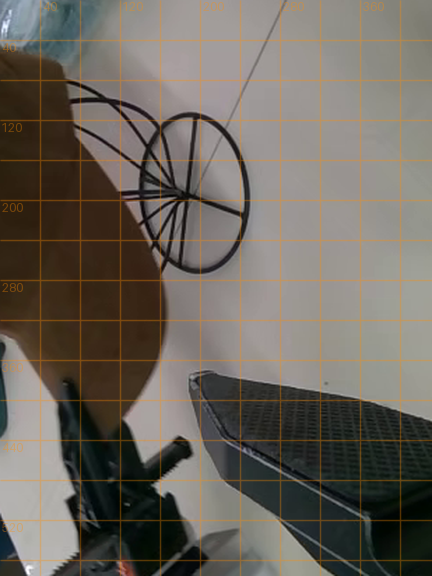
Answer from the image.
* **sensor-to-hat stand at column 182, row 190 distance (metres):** 0.43
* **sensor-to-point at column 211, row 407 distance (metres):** 0.09
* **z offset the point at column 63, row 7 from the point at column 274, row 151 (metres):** 0.09
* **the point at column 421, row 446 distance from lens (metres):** 0.07
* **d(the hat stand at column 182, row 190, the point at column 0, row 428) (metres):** 0.54
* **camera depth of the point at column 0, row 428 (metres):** 0.79
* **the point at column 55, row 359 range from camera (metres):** 0.28
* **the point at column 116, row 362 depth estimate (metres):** 0.27
